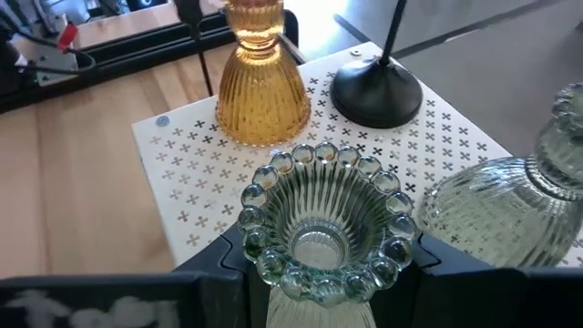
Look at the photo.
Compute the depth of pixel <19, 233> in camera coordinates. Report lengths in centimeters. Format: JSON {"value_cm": 30.8}
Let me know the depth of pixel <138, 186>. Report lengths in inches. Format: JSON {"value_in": 13.6}
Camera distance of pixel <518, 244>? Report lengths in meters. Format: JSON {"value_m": 0.131}
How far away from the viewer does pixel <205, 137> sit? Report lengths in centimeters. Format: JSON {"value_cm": 20.7}
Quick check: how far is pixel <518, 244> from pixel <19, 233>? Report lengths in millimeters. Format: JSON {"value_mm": 426}
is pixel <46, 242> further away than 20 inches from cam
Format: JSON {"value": false}
